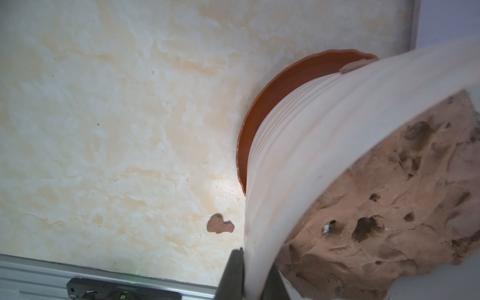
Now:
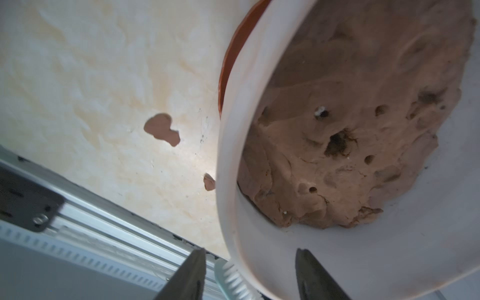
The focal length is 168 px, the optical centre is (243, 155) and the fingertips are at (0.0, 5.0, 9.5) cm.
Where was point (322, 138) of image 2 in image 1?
[344, 243]
